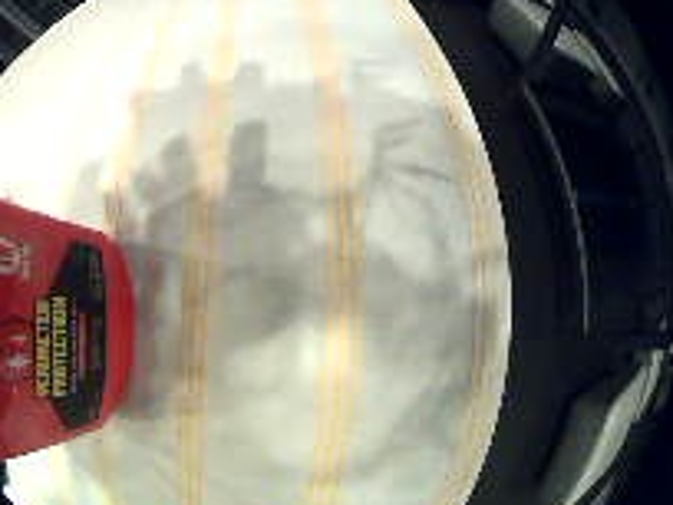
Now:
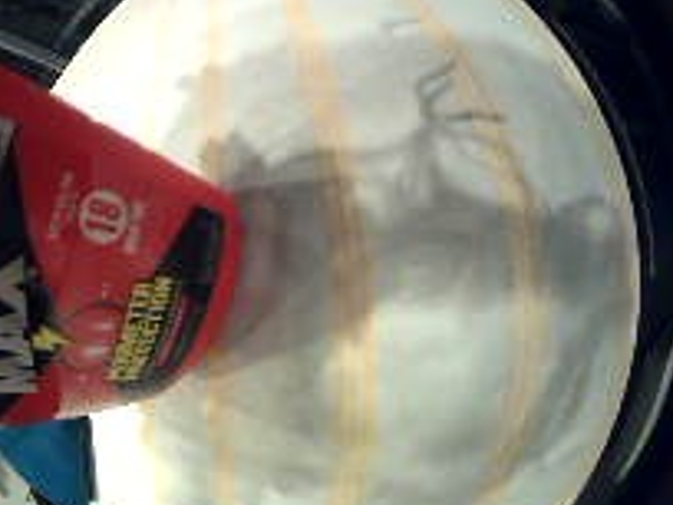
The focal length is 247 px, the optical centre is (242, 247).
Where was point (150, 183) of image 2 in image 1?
[33, 230]
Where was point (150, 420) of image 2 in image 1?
hidden
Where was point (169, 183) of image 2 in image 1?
[48, 228]
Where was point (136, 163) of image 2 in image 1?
[22, 221]
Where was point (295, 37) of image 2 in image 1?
[205, 90]
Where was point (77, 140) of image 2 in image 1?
out of view
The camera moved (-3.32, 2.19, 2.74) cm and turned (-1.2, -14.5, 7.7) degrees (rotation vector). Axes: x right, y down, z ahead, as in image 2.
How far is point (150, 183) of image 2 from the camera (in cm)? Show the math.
Same point in image 1: (33, 230)
Lens distortion: too large to triangulate
Depth: about 6.8 cm
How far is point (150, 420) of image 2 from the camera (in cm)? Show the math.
Same point in image 1: hidden, so can't triangulate
Depth: about 13.3 cm
